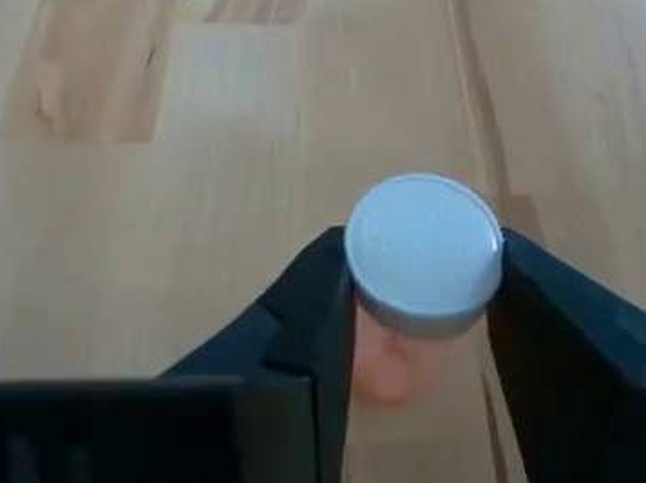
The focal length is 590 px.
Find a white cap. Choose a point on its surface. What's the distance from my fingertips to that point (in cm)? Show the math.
Where the fingertips would meet: at (435, 260), depth ~ 10.9 cm
White cap: at (424, 236), depth ~ 9.5 cm
Ahead = object depth - fingertip depth = 9.5 - 10.9 = -1.4 cm
Right of the fingertips ~ -0.3 cm
Down from the fingertips ~ -0.6 cm
Distance = sqrt(ahead**2 + right**2 + down**2) = sqrt((-1.4)**2 + (-0.3)**2 + (-0.6)**2) = 1.6 cm
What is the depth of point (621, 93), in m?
0.198
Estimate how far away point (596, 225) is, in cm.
16.9
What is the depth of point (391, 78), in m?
0.190
